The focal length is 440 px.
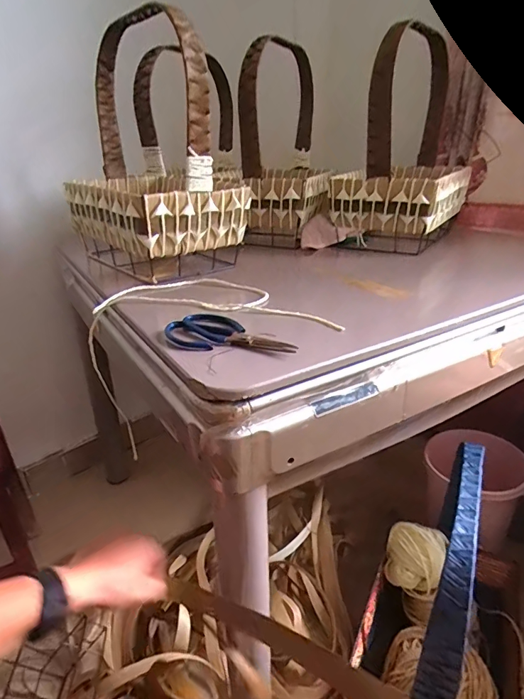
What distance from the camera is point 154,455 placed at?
1.50 metres

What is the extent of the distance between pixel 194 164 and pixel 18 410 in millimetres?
1213

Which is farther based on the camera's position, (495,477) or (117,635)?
(495,477)

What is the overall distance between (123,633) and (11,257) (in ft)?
3.07

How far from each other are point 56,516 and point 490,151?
1709 mm

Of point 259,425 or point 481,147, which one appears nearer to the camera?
point 259,425

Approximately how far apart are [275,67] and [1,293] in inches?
35.93

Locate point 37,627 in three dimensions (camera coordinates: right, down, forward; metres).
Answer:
(-0.212, 0.263, 0.416)

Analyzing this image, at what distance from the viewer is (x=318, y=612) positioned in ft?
3.38

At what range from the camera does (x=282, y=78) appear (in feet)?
3.46

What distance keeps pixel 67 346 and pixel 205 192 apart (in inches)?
38.03

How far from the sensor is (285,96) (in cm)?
110.4

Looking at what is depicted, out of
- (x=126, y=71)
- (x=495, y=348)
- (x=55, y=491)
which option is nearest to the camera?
(x=495, y=348)

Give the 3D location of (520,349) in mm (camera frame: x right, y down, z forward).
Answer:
(423, -1, 718)

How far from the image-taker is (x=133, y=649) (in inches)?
36.27

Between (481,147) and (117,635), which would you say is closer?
(117,635)

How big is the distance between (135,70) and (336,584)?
1.29 metres

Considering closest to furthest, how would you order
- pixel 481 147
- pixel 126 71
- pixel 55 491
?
pixel 126 71, pixel 481 147, pixel 55 491

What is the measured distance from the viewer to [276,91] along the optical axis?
1.07 meters

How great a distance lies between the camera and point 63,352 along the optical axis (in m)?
1.49

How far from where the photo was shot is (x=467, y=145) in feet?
4.55

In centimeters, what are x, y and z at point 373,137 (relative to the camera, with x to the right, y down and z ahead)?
(21.8, -41.3, 85.7)

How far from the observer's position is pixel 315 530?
114.1cm
